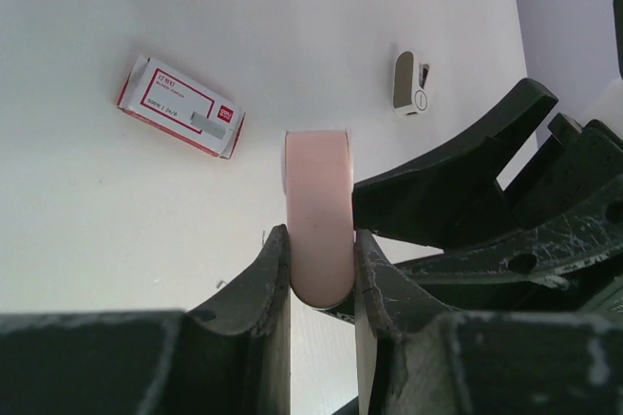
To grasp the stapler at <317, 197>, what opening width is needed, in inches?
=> The width across the stapler at <317, 197> works out to 0.9 in.
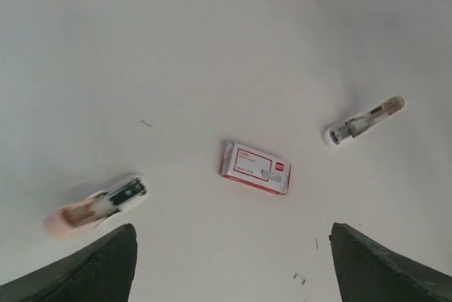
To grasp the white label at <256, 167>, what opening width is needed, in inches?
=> The width across the white label at <256, 167> works out to 1.6 in.
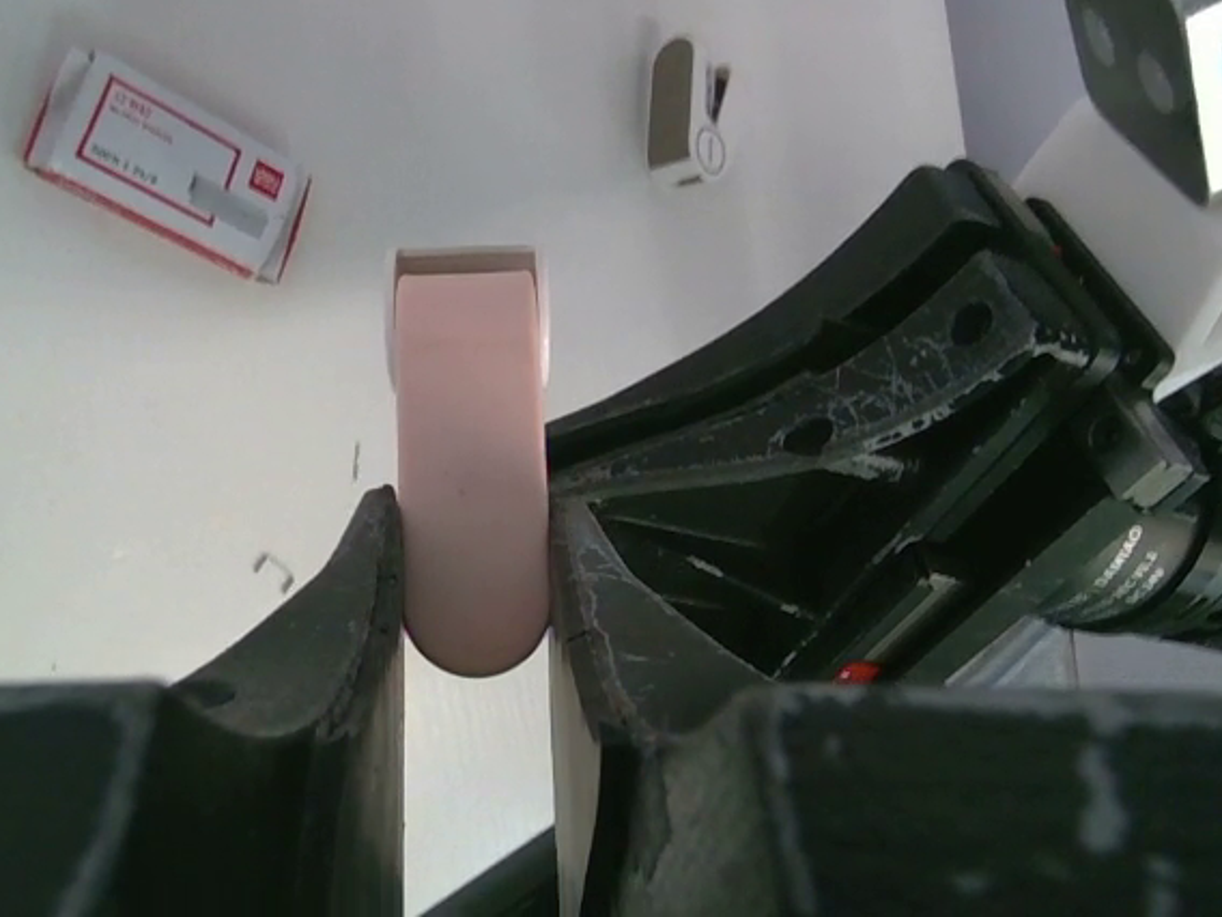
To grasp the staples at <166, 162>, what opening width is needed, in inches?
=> The width across the staples at <166, 162> works out to 1.5 in.
